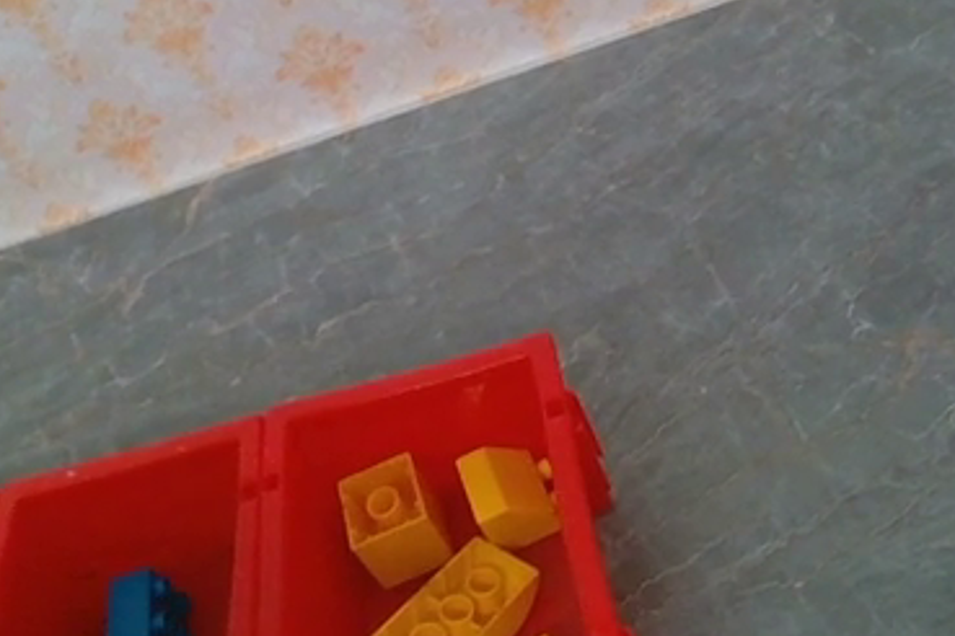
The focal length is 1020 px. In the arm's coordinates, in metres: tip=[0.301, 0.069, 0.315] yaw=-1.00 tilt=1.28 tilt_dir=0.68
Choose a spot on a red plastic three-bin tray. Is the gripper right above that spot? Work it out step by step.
Red plastic three-bin tray: pixel (262, 624)
Where the gripper would land: below the picture
Gap right in the picture ≈ -0.155 m
Gap up in the picture ≈ 0.099 m
Picture right, in the arm's axes = (cos(yaw), sin(yaw)) = (cos(-1.00), sin(-1.00)) = (0.540, -0.841)
Picture up, in the arm's axes = (-sin(yaw), cos(yaw)) = (0.841, 0.540)
Move = gap right × picture right + gap up × picture up = -0.155 × (0.540, -0.841) + 0.099 × (0.841, 0.540) = (0.000, 0.184) m
New position = tip + move = (0.301, 0.069) + (0.000, 0.184) = (0.301, 0.253) m
Distance to move = √(0.000² + 0.184²) = 0.184 m
Lined up (within 0.02 m)? 0.184 ≥ 0.02, so no
